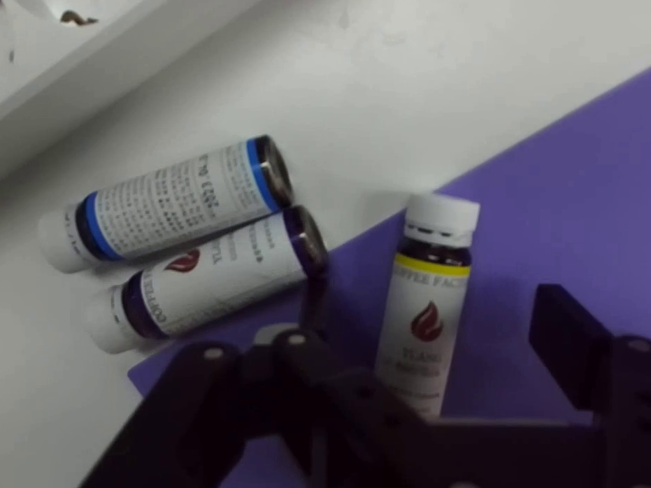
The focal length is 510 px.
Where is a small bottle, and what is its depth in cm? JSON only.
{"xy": [433, 257], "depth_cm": 15.0}
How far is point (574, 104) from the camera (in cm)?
16.4
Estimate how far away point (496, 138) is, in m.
0.17
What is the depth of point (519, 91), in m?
0.16
